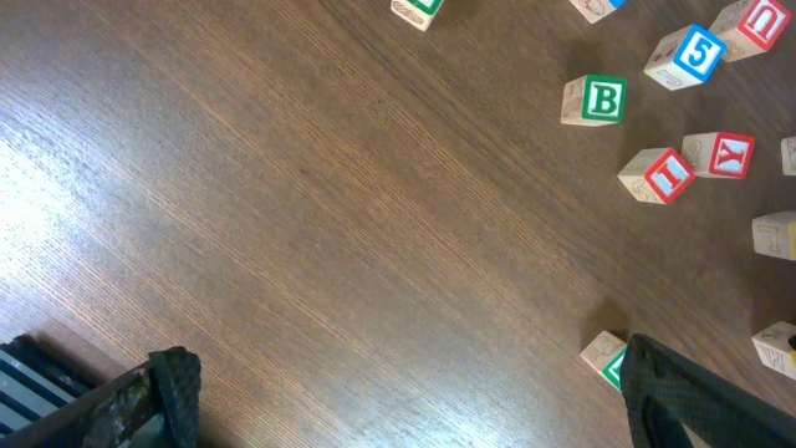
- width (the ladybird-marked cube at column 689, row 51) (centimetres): 4.2
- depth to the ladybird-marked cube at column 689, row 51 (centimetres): 27.8
